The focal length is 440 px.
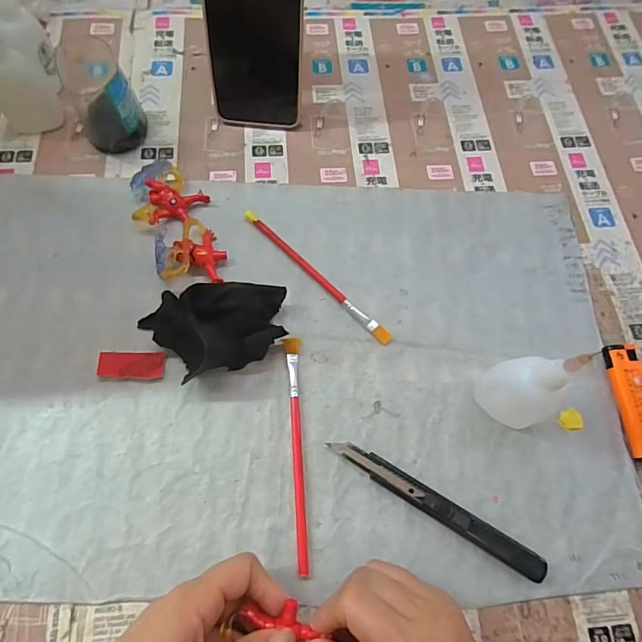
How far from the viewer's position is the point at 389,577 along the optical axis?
0.241m

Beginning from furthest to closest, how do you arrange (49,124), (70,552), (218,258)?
(49,124), (218,258), (70,552)

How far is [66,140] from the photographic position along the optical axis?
1.270 feet

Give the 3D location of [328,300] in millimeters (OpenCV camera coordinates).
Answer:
(6, -15, 339)

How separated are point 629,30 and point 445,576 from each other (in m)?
0.569

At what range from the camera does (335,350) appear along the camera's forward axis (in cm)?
32.4

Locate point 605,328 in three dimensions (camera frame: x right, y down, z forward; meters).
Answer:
(0.220, 0.006, 0.342)

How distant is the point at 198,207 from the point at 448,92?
0.886ft

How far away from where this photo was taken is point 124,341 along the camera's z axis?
320mm

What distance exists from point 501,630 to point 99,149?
0.463 m

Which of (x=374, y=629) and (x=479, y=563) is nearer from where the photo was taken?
(x=374, y=629)

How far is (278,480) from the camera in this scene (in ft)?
0.944

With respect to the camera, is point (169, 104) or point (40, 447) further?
point (169, 104)

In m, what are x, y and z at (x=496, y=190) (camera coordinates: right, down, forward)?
(0.155, -0.115, 0.391)

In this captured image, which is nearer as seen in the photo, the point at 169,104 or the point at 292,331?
the point at 292,331

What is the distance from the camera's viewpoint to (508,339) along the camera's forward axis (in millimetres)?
339

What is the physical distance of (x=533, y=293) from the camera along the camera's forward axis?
1.163ft

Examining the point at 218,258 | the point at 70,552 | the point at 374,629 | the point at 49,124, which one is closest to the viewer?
the point at 374,629

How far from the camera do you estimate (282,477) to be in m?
0.289

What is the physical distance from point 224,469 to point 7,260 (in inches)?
9.15

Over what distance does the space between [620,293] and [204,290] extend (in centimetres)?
32.7

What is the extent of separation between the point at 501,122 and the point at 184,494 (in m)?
0.419

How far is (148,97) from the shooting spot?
41.3 cm
